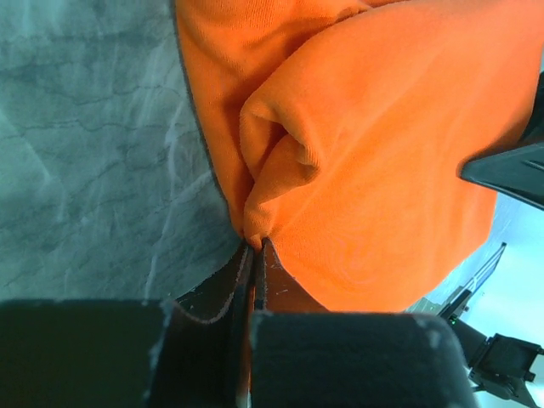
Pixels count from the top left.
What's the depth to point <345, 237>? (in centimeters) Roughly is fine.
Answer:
Around 16 centimeters.
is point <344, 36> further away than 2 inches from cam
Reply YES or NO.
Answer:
YES
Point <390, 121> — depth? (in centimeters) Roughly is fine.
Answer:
The depth is 15 centimeters.
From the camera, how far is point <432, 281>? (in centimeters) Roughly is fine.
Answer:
That's 23 centimeters.
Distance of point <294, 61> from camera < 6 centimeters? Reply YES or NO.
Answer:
NO
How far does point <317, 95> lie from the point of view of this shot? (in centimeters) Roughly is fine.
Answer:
10 centimeters or so.
